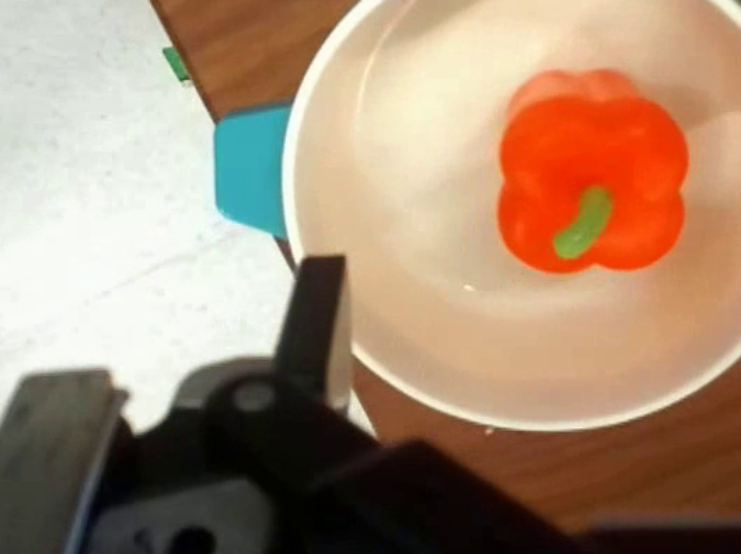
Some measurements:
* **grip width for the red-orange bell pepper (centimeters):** 5.1
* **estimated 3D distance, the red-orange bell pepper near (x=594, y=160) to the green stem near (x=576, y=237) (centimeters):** 2.1
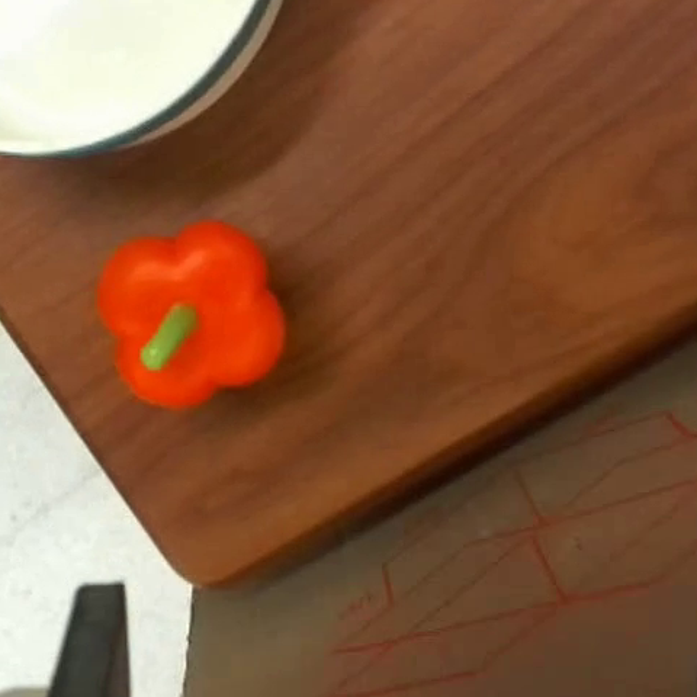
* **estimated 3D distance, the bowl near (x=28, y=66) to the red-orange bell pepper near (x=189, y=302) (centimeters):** 9.9
